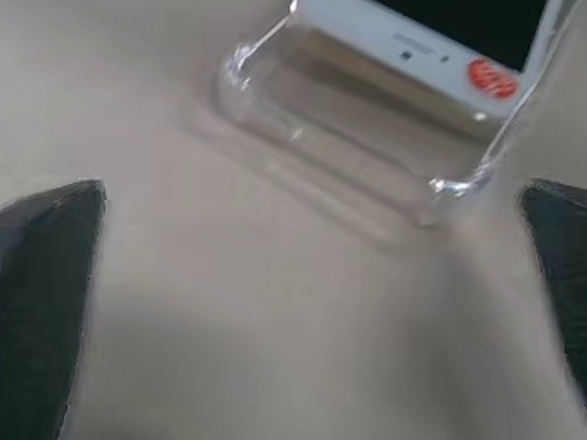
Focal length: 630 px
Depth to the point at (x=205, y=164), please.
4.9 inches.
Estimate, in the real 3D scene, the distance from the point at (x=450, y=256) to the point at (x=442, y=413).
1.2 inches.
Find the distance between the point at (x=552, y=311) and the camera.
3.8 inches.
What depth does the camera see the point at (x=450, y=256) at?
4.7 inches.
